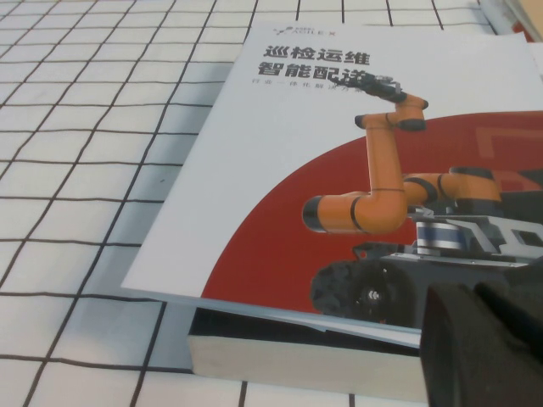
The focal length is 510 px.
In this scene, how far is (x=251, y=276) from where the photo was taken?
0.709ft

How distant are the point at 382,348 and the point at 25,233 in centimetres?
23.4

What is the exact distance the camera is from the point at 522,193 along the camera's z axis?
0.801 ft

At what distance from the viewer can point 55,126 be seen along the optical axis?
1.350 ft

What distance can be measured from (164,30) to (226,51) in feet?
0.285

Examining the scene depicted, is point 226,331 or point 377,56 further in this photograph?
point 377,56

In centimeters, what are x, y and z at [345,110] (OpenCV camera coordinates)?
(4.3, -5.8, 30.5)

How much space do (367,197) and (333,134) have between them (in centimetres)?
6.0

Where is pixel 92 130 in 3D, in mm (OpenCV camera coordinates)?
(-141, -61, 405)

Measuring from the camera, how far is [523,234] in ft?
0.734

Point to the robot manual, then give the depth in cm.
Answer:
[339, 153], 27.4 cm

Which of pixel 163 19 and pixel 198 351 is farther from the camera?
pixel 163 19

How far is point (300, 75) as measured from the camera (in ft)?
1.121

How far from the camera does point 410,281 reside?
0.207m

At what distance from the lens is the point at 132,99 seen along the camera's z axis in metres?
0.436

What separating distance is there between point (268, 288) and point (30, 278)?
165 mm

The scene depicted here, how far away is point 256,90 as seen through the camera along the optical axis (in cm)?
32.8

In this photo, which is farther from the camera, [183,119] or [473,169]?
[183,119]
